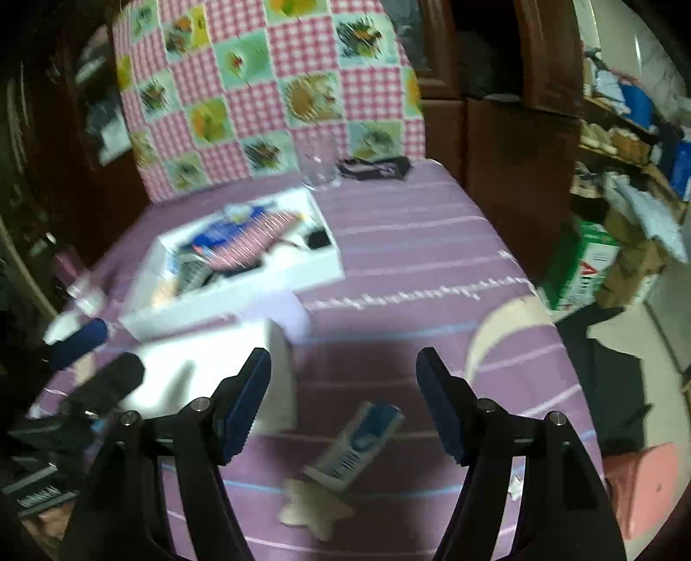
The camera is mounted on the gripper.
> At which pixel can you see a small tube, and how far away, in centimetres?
359,445, 15.5 cm
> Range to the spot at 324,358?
21.3 cm
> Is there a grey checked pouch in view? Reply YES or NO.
NO
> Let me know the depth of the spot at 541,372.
16.3 cm
